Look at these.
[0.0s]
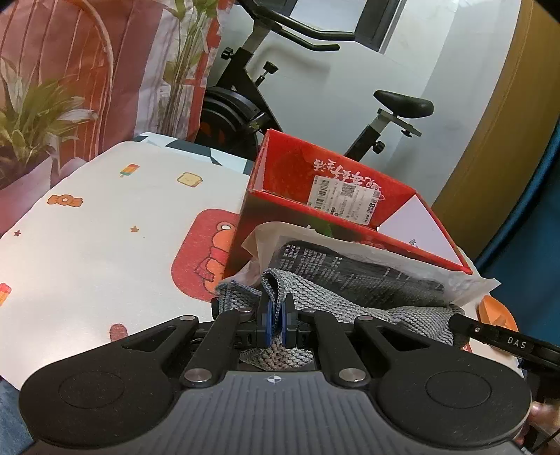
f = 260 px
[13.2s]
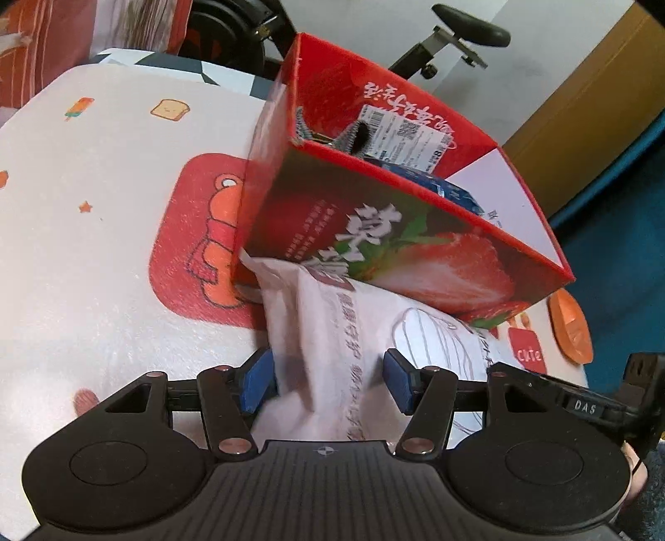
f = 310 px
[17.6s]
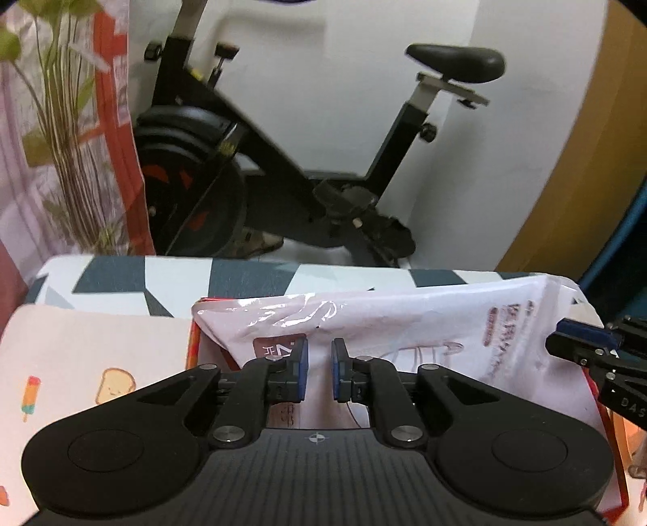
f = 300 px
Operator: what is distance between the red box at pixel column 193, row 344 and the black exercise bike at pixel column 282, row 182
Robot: around 0.654 meters
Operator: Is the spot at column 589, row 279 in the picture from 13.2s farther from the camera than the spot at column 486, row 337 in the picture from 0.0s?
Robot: yes
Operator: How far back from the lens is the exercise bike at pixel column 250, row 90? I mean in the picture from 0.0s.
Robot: around 0.863 meters
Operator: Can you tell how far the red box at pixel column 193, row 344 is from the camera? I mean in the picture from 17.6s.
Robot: around 0.147 meters
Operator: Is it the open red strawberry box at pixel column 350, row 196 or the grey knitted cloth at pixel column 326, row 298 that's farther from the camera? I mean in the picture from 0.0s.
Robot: the open red strawberry box
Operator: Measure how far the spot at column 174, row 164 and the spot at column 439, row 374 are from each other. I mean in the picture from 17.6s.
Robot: around 0.746 meters
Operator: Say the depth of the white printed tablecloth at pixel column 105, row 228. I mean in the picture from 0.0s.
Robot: around 0.290 meters
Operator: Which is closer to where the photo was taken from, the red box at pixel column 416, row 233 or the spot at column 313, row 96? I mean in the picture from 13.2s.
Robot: the red box at pixel column 416, row 233
